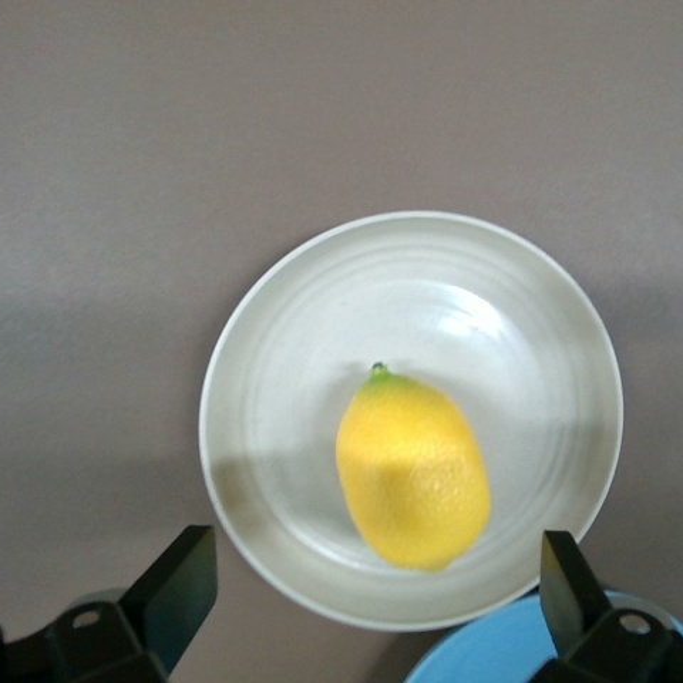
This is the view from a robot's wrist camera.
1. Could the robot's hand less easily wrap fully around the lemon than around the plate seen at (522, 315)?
no
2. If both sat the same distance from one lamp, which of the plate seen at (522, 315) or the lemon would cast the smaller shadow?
the lemon
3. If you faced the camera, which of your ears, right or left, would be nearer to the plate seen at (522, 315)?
left
